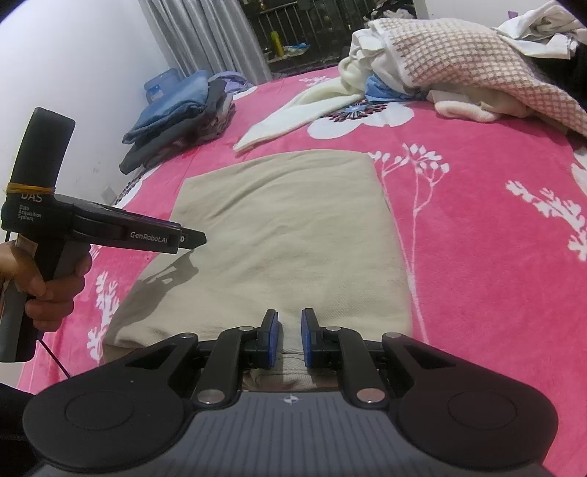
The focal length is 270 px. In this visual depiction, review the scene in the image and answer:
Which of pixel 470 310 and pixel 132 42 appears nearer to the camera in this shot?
pixel 470 310

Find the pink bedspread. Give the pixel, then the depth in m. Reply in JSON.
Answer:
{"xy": [495, 239], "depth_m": 0.175}

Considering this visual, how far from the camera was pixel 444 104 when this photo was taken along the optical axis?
33.1 centimetres

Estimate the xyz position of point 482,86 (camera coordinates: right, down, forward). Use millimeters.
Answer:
(294, -254, 287)

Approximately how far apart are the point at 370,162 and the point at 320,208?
3.45 inches

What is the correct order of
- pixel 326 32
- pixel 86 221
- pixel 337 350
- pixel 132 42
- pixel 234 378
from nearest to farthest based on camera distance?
pixel 234 378 → pixel 337 350 → pixel 86 221 → pixel 132 42 → pixel 326 32

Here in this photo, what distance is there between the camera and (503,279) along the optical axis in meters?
0.153

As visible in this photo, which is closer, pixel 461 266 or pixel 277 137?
pixel 461 266

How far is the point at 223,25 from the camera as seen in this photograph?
1228mm

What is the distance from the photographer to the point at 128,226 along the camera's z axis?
15.1 cm

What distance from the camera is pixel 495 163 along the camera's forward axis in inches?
9.20

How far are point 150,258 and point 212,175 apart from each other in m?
0.131

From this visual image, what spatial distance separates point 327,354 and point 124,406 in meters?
0.067

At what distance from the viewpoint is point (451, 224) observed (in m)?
0.201

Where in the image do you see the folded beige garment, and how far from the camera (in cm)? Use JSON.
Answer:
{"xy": [290, 239], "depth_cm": 20.8}

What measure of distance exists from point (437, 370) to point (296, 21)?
3577mm

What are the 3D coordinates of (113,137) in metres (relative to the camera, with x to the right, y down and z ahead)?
(-1.017, -0.656, 1.233)

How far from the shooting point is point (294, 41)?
2.581 metres

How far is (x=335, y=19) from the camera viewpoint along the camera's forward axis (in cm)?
228.4
